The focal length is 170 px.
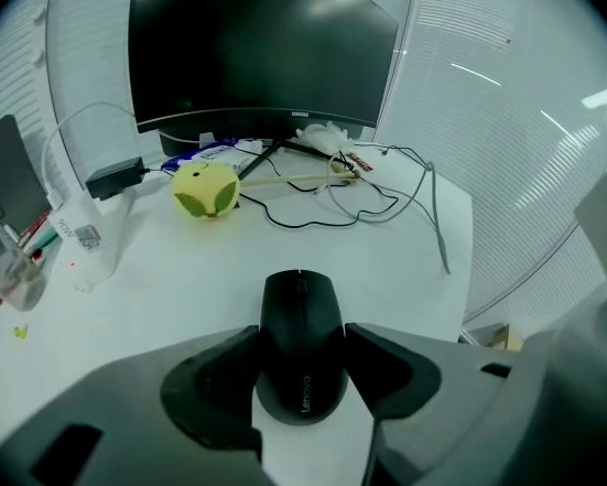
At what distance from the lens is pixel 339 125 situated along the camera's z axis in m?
0.536

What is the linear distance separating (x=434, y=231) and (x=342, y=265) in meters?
0.237

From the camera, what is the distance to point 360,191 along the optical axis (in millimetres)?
335

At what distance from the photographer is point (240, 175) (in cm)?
28.4

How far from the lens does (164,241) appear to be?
6.64 inches

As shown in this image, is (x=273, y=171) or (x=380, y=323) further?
(x=273, y=171)

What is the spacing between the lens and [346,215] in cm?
26.2

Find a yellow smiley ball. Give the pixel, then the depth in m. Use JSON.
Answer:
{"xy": [206, 190], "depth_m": 0.164}

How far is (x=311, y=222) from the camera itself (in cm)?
23.6

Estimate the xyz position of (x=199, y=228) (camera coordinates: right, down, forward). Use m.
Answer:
(-0.133, -0.019, 0.193)

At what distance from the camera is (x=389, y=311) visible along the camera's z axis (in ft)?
0.518

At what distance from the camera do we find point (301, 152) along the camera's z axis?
43.7 centimetres

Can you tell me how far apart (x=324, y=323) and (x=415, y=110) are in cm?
107.5

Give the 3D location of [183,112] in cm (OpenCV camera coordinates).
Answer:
(-18.9, -20.9, 18.9)

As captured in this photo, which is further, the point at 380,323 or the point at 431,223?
the point at 431,223

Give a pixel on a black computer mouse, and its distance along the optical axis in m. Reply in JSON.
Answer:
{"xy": [300, 343], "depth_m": 0.093}

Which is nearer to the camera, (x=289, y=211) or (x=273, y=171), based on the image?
(x=289, y=211)

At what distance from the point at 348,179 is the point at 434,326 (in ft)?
1.010

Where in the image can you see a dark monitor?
[259,52]

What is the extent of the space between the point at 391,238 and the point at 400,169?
0.452 metres
